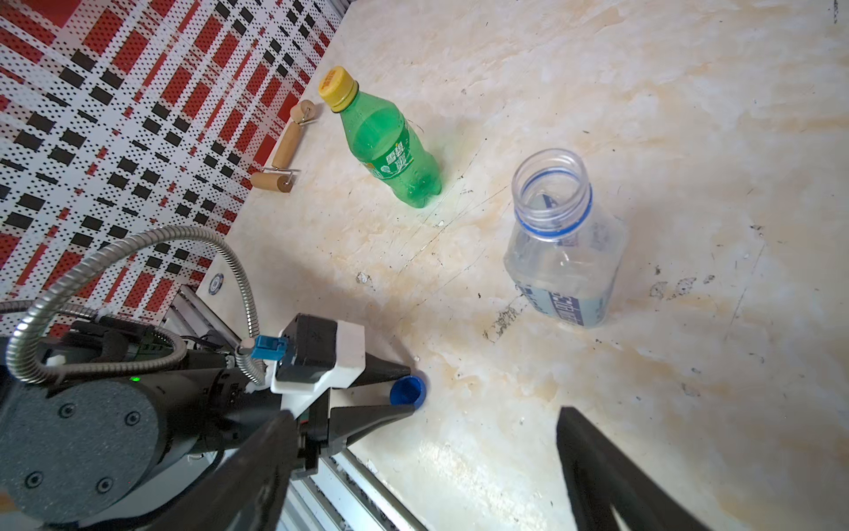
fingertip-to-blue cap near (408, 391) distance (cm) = 20.4
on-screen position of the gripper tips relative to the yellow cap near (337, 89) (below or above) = below
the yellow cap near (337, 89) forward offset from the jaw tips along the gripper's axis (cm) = 21.5
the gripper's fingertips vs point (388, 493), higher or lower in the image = higher
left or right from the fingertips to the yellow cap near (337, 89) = left
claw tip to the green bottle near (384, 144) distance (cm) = 24.7
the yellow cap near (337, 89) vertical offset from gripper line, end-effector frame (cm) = 9.6 up
